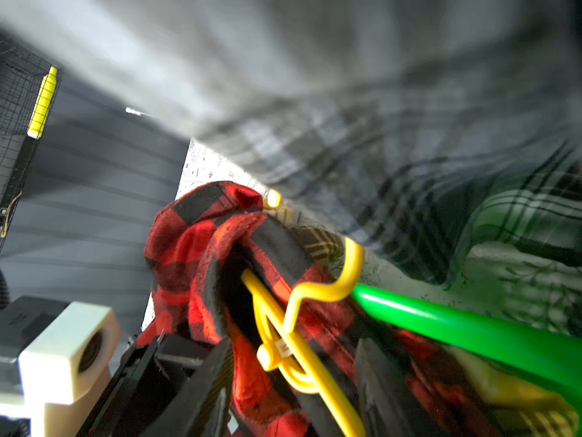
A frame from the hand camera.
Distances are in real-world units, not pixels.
**Question:** How much is the distance from the spot at (x=438, y=308) to the spot at (x=36, y=335)?
**Answer:** 18.7 centimetres

**Question:** Quick check: how far is the spot at (x=427, y=318) from the spot at (x=22, y=144)?
**Answer:** 58.6 centimetres

**Question:** Which sits further from the lens, the spot at (x=438, y=308) or the spot at (x=247, y=405)?
**Answer:** The spot at (x=247, y=405)

